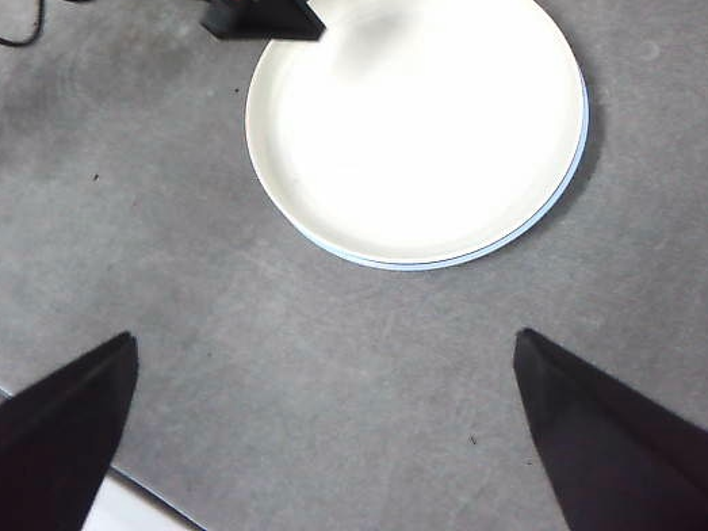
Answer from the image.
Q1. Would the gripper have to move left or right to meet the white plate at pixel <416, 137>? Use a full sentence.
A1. The lateral correction needed for the white plate at pixel <416, 137> is to the right.

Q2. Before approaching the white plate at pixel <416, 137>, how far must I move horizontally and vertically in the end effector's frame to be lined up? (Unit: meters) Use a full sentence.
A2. The in-plane displacement from the gripper axis to the white plate at pixel <416, 137> amounts to 0.058 m to the right and 0.030 m down.

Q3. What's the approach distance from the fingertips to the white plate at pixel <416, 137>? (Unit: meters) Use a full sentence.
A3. Along the tool axis, the white plate at pixel <416, 137> sits beyond the tool tip by 0.278 m.

